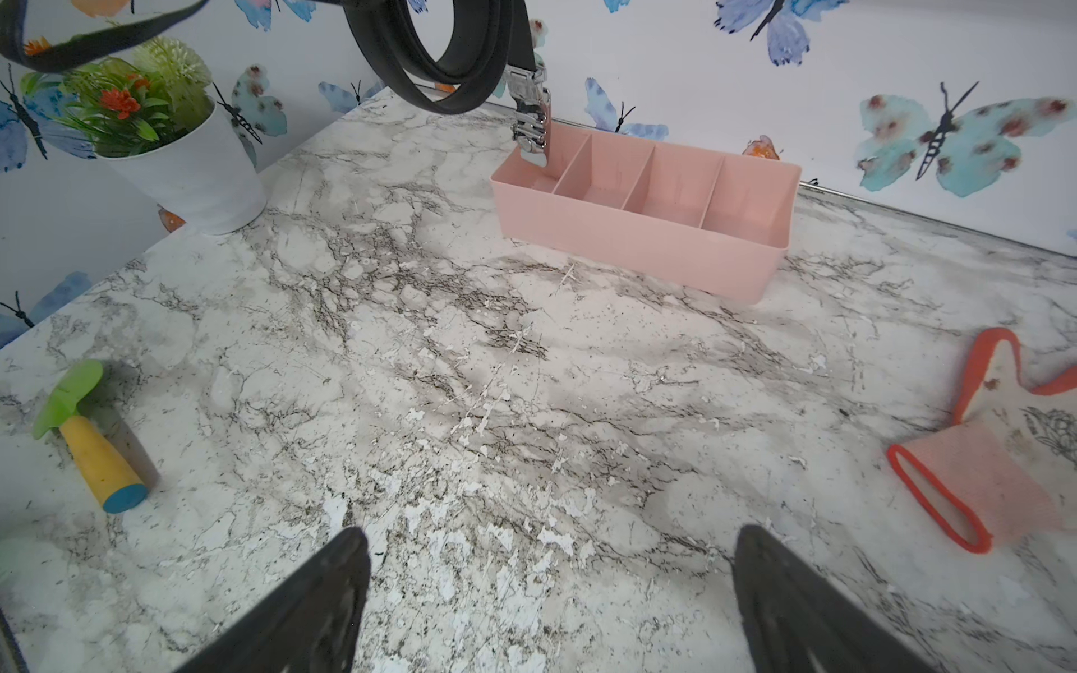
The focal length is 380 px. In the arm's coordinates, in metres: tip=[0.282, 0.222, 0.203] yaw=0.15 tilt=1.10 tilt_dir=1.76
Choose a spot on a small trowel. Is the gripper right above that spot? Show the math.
Small trowel: pixel (114, 482)
Where the gripper would land: (563, 599)
Offset right in the picture: about -0.356 m
Offset up in the picture: about 0.068 m
Picture right, in the arm's axes = (cos(yaw), sin(yaw)) = (cos(0.15), sin(0.15)) = (0.989, 0.149)
Picture up, in the arm's axes = (-sin(yaw), cos(yaw)) = (-0.149, 0.989)
Move = offset right * picture right + offset up * picture up = -0.356 * (0.989, 0.149) + 0.068 * (-0.149, 0.989) = (-0.362, 0.014) m
Goal = tip + move = (0.282, 0.222) + (-0.362, 0.014) = (-0.080, 0.236) m
Length of the move = sqrt((-0.362)^2 + 0.014^2) = 0.362 m
Lined up (within 0.02 m)? 0.362 >= 0.02, so no
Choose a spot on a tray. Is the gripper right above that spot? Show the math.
Tray: pixel (663, 199)
Where the gripper would land: (563, 599)
Offset right in the picture: about 0.124 m
Offset up in the picture: about 0.359 m
Picture right, in the arm's axes = (cos(yaw), sin(yaw)) = (cos(0.15), sin(0.15)) = (0.989, 0.149)
Picture up, in the arm's axes = (-sin(yaw), cos(yaw)) = (-0.149, 0.989)
Move = offset right * picture right + offset up * picture up = 0.124 * (0.989, 0.149) + 0.359 * (-0.149, 0.989) = (0.069, 0.374) m
Goal = tip + move = (0.282, 0.222) + (0.069, 0.374) = (0.351, 0.596) m
Length of the move = sqrt(0.069^2 + 0.374^2) = 0.380 m
Lined up (within 0.02 m)? 0.380 >= 0.02, so no
